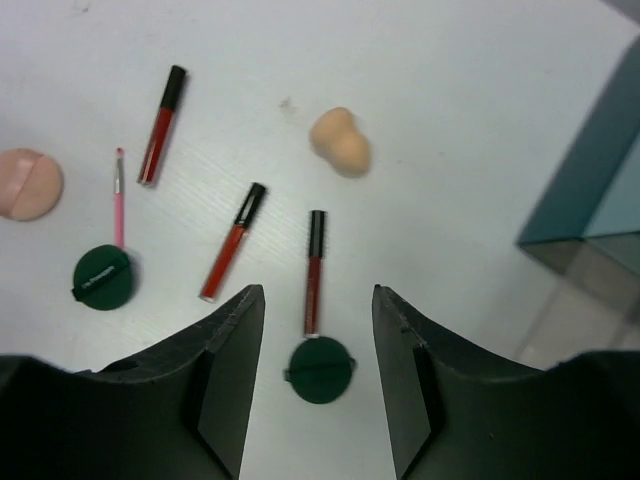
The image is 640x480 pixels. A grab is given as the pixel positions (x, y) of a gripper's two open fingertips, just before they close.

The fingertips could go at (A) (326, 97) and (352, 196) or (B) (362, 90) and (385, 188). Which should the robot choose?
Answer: A

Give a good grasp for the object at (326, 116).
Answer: [[317, 169], [367, 125]]

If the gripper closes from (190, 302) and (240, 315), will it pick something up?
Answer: No

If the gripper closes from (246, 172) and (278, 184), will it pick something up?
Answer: No

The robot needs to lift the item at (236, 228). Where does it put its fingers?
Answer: [[213, 232], [253, 251]]

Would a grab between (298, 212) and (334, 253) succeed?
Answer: No

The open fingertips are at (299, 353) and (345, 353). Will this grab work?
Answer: No

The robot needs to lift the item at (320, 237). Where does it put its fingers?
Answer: [[298, 263], [331, 268]]

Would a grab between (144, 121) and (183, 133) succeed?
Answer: Yes

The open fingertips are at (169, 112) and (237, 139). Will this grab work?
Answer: No

